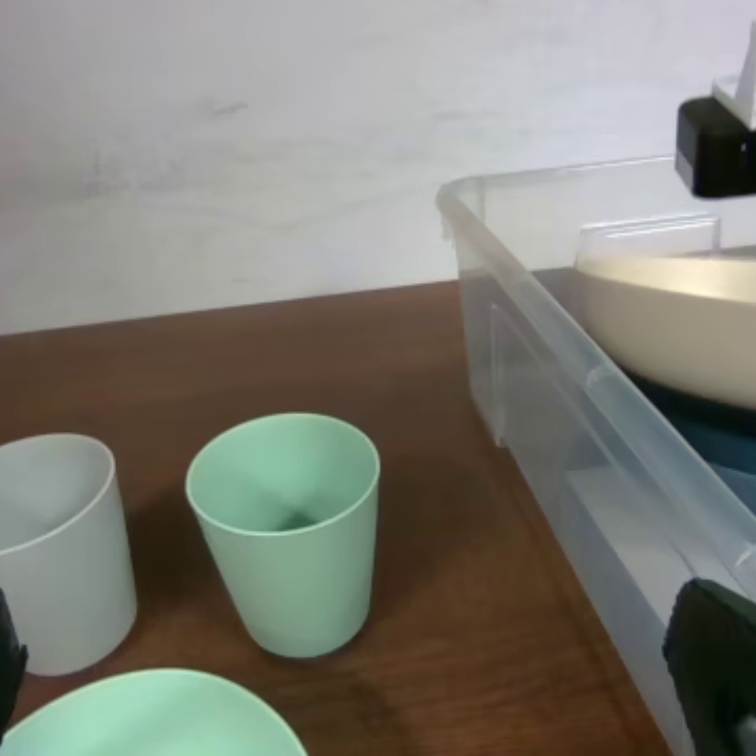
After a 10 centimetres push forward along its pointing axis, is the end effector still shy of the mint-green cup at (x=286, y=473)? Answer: yes
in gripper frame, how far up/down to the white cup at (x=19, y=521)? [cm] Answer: 12.3 centimetres down
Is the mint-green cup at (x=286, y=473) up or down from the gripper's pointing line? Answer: down
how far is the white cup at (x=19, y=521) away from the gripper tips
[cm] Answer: roughly 26.5 centimetres
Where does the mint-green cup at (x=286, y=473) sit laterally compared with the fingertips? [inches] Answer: 1.2 inches to the left
